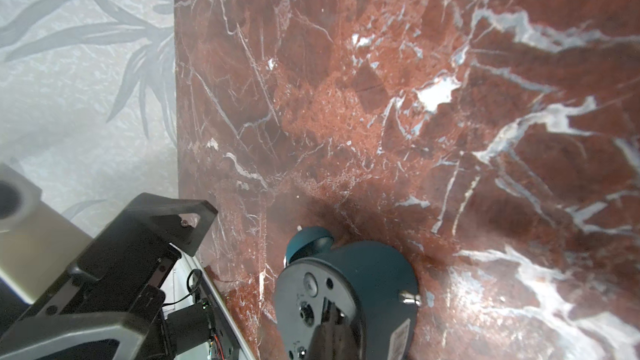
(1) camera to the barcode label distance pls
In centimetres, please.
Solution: I'd say 13.7 cm.
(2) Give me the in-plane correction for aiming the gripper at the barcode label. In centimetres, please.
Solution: It needs 3.7 cm right and 3.9 cm down.
